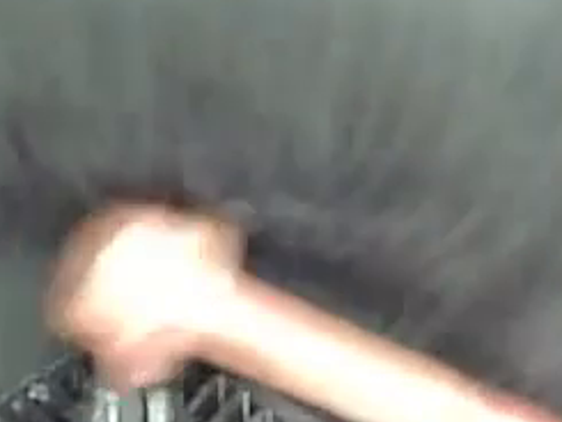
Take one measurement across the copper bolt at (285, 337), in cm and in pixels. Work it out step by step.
True span ~ 6.5 cm
Edge pixels: (51, 274), (547, 408)
Span in pixels = sqrt((547 - 51)**2 + (408 - 274)**2) = 514 px
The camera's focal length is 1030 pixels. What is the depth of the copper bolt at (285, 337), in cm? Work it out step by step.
Distance = focal length * true span / span in pixels = 1030 * 6.5 / 514 = 13.0 cm
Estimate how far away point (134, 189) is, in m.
0.12
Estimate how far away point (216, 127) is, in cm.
11.9
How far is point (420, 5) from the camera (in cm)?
11.5
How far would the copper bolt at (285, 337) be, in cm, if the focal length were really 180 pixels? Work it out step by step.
Distance = focal length * true span / span in pixels = 180 * 6.5 / 514 = 2.3 cm
